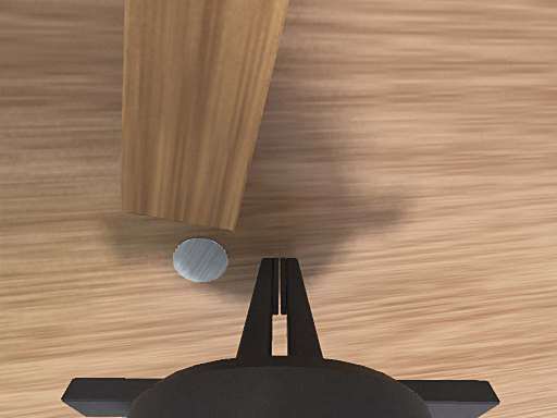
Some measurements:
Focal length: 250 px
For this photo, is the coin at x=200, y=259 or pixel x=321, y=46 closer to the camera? Pixel x=321, y=46
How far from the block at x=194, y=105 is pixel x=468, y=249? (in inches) 6.1 in
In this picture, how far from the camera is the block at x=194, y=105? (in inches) 2.4 in
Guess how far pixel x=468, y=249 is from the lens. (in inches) 5.4 in
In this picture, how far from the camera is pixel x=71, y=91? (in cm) 8.4 cm
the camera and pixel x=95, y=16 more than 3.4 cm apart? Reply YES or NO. YES
